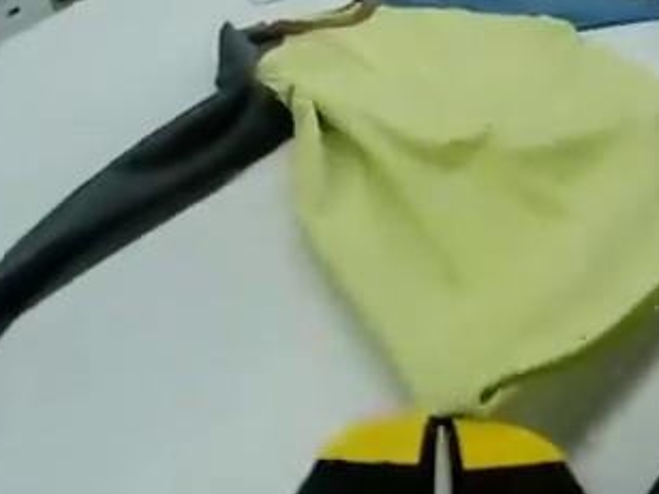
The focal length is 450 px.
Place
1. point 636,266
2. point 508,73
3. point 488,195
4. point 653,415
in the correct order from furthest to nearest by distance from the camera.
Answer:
point 508,73 > point 488,195 > point 636,266 > point 653,415

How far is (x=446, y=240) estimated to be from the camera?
199mm

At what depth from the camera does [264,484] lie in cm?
15.0

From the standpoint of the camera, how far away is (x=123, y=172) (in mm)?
292

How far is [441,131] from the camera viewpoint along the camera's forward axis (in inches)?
9.92

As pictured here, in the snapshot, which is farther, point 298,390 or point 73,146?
point 73,146

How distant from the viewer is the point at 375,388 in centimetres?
16.8

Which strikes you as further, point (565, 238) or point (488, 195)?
point (488, 195)

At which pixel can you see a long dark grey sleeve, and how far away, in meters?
[95, 229], 0.255 meters

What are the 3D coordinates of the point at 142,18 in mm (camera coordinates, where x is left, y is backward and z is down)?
(297, -568, -324)

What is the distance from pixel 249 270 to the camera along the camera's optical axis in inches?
8.62

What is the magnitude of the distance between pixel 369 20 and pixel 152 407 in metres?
0.391

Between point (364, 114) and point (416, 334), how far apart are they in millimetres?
147

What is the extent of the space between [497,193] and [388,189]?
0.187 ft

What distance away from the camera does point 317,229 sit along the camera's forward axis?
0.218m

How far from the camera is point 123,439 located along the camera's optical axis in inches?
6.60

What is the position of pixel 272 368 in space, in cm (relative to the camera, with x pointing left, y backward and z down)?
(2.5, -18.1, 5.0)

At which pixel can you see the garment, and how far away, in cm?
(512, 174), 22.5 cm

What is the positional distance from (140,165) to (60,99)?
0.768 feet
